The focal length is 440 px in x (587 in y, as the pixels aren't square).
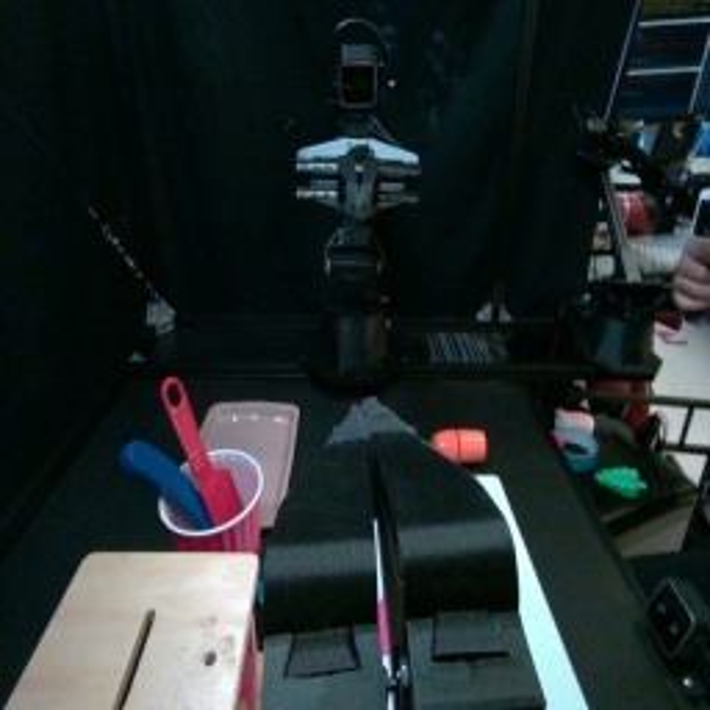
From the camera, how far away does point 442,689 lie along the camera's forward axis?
65 millimetres

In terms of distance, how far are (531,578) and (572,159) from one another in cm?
70.5

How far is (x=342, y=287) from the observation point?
1.976 ft

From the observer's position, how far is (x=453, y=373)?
2.155 ft

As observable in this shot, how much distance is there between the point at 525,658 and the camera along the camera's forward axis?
0.219ft

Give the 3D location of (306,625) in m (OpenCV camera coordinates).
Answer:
(-0.008, 0.033, 0.070)

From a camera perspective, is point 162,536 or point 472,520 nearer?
point 472,520

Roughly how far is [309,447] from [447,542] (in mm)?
487

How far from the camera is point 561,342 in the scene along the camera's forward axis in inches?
27.40

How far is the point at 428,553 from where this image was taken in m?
0.074

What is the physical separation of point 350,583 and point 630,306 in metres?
0.627

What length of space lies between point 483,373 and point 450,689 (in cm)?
61.8

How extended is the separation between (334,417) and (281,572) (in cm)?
52.6

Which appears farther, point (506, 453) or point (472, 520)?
point (506, 453)

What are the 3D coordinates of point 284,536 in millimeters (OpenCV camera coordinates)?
(-13, 24, 77)

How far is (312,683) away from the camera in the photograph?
0.066 meters

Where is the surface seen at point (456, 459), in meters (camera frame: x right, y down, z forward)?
(0.118, 0.090, 0.505)

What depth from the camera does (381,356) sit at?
2.097ft

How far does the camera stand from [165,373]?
2.244ft

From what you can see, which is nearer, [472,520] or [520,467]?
[472,520]

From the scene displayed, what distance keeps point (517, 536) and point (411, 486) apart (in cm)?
2.4
